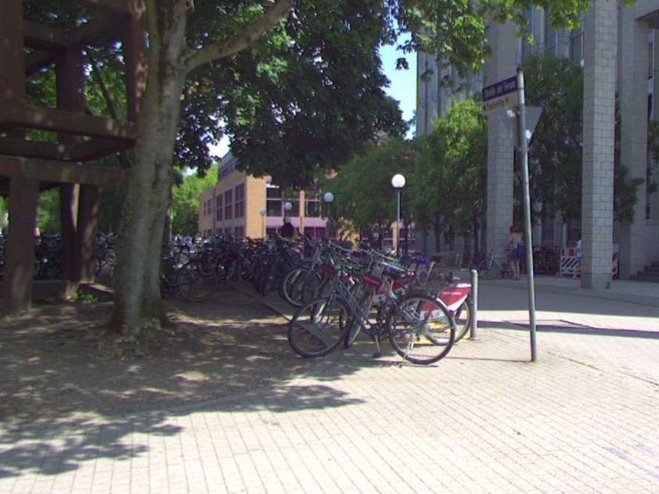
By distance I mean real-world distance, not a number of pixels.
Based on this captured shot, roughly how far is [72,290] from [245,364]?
6.50 m

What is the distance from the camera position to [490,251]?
933 inches

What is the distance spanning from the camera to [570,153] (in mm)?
26044

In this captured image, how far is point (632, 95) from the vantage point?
2476 centimetres

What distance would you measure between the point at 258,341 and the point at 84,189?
5678 millimetres

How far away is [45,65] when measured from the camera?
1420 centimetres

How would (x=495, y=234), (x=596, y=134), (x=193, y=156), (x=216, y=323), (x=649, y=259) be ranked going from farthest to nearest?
(x=649, y=259) > (x=495, y=234) > (x=193, y=156) > (x=596, y=134) > (x=216, y=323)

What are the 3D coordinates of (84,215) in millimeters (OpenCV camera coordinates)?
(-4056, -518, 12801)

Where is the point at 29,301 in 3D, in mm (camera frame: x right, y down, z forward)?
(-4781, 853, 12369)

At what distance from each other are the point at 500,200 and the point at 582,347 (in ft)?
50.9

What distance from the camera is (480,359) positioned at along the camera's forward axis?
293 inches

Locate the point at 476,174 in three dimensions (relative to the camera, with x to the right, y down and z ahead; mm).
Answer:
(6413, -3009, 31096)

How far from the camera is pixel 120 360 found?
724 centimetres

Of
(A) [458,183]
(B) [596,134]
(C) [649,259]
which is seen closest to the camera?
(B) [596,134]

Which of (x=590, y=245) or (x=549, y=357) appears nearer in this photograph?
(x=549, y=357)

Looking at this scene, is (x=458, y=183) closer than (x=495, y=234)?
No

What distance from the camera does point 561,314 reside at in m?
11.7

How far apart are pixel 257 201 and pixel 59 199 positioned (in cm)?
6550

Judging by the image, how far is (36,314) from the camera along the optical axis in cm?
1038

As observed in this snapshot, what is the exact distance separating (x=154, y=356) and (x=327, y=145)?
11.2 metres

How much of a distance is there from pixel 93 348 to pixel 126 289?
720 millimetres

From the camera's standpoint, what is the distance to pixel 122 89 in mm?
23152

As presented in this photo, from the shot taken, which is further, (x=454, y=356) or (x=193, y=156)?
(x=193, y=156)
